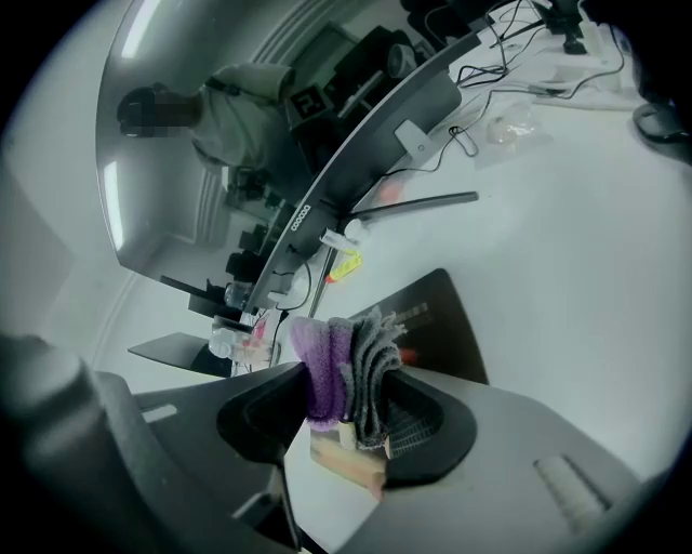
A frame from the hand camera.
**Question:** How far away does the cloth at (x=344, y=366) sit from the point where this was shot? Report lengths in inches. Not visible? Then just say not visible.
**Answer:** roughly 3.1 inches

